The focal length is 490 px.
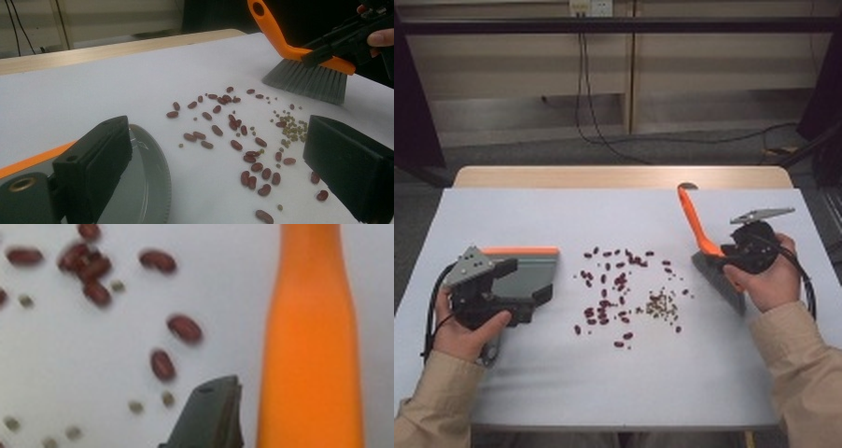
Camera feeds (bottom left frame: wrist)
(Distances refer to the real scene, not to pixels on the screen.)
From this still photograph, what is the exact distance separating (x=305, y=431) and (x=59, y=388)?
13.9cm

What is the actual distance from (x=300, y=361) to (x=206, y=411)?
0.067 feet

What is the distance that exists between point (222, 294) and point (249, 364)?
35 mm

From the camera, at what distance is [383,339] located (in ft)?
0.58

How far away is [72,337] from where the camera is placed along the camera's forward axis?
208 mm

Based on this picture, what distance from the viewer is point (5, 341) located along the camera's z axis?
214 mm

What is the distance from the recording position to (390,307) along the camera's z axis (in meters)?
0.18

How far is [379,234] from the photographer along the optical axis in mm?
204

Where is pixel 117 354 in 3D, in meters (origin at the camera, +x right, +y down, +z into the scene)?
(-0.030, 0.008, 0.199)

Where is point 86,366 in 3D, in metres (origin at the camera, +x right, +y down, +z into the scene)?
(-0.042, 0.012, 0.199)

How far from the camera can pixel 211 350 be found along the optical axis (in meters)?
0.19

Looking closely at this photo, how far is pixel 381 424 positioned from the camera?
0.525 feet

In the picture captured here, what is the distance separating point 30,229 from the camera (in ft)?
0.81

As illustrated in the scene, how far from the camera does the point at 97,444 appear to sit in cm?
18.0

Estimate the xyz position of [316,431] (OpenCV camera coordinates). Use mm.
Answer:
(19, 15, 76)

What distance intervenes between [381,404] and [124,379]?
0.317 feet
